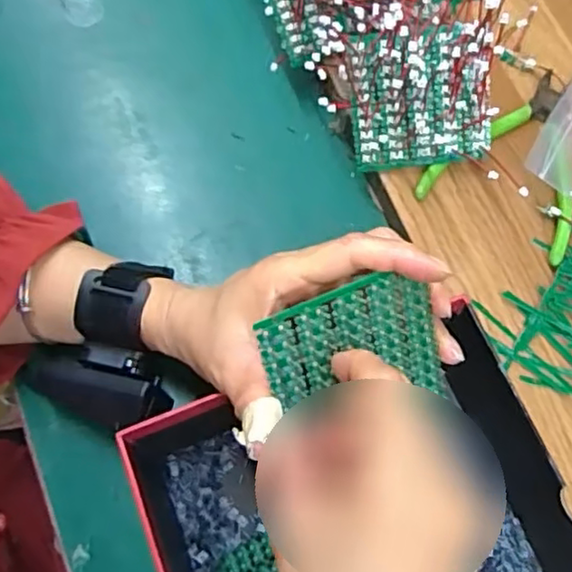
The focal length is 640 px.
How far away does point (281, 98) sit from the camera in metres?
0.480

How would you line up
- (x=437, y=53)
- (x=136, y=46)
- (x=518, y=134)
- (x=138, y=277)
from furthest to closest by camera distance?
(x=136, y=46), (x=518, y=134), (x=437, y=53), (x=138, y=277)

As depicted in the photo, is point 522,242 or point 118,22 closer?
point 522,242

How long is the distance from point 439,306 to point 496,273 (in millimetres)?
123

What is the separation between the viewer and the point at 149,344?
35.2 centimetres

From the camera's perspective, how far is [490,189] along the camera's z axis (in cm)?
42.4

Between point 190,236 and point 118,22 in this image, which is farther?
point 118,22

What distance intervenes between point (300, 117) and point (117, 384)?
234 mm

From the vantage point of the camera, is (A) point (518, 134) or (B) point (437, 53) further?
(A) point (518, 134)

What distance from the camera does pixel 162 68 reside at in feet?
1.618

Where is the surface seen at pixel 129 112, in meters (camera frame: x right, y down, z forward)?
(-0.108, -0.122, 0.477)

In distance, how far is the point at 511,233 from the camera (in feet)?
1.353

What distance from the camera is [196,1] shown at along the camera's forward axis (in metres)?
0.515

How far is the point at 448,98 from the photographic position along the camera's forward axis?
0.401 m

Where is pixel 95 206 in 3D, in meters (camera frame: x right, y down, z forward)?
(-0.125, -0.052, 0.448)

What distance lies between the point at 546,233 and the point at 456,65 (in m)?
0.123

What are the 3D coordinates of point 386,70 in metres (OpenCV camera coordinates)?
(0.063, -0.133, 0.400)

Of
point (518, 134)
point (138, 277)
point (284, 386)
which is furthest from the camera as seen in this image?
point (518, 134)

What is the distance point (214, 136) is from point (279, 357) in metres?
0.247

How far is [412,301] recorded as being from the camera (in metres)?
0.292

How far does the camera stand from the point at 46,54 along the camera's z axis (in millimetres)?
491

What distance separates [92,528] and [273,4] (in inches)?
13.61

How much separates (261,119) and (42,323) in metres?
0.209
